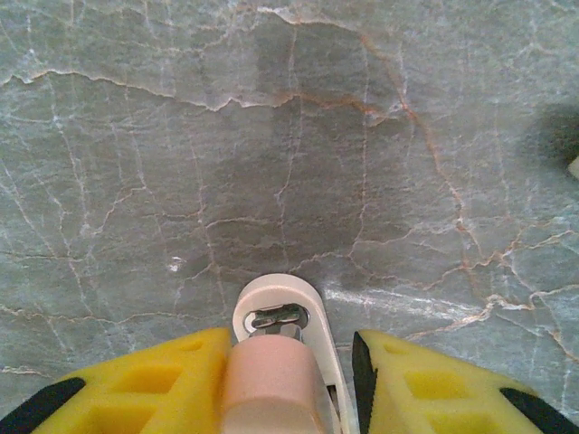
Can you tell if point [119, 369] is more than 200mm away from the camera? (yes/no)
No

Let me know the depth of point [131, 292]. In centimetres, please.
That's 11.4cm.

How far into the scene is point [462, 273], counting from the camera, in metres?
I'd estimate 0.104m.

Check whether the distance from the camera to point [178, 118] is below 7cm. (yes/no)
No

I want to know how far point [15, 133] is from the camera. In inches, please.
It's 3.8in away.

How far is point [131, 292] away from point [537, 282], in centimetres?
I get 12.4cm.

